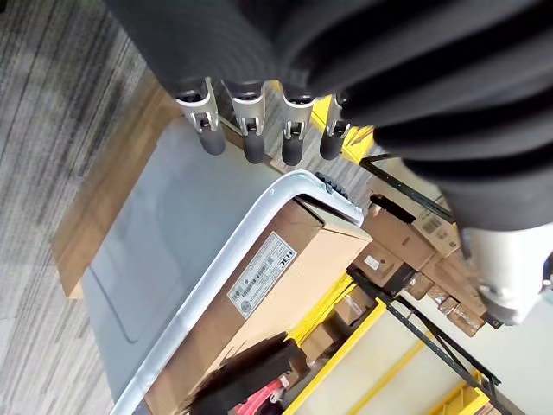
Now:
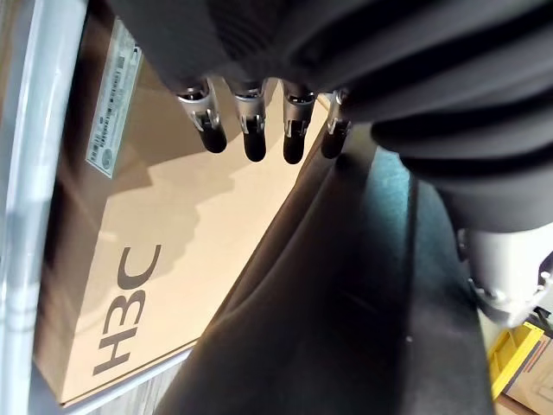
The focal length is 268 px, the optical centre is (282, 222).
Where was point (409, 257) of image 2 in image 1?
out of view
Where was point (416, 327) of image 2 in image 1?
out of view
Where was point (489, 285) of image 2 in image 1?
on the gripper
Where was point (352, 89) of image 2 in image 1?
on the gripper
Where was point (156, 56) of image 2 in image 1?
on the gripper
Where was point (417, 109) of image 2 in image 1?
on the gripper
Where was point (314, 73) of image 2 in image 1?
on the gripper
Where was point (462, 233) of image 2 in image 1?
on the gripper
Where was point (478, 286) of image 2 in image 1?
on the gripper
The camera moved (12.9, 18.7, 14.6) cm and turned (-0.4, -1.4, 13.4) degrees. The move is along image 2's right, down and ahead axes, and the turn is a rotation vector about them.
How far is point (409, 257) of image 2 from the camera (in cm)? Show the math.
In image 1: out of view, so can't triangulate
Estimated depth ≈ 9.1 cm
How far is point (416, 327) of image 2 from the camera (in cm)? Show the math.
In image 1: out of view, so can't triangulate
Estimated depth ≈ 7.9 cm
